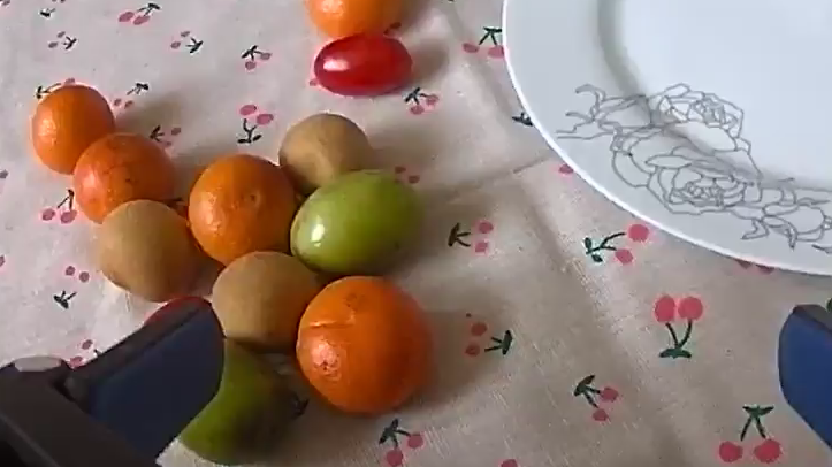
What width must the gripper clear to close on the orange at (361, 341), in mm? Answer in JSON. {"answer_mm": 32}
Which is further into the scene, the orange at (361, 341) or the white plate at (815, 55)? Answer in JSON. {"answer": "white plate"}
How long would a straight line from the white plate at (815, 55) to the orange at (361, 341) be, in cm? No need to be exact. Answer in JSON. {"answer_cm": 16}
